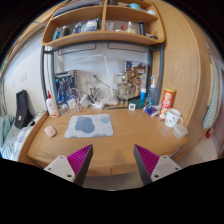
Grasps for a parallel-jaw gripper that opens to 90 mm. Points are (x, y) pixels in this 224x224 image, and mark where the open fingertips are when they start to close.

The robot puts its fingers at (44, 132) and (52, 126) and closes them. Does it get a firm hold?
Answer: Yes

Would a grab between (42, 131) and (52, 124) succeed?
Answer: No

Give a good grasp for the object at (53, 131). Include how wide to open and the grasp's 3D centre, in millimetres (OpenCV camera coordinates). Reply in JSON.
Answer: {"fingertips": [[45, 134], [55, 127]], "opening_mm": 85, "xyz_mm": [-374, 119, 421]}

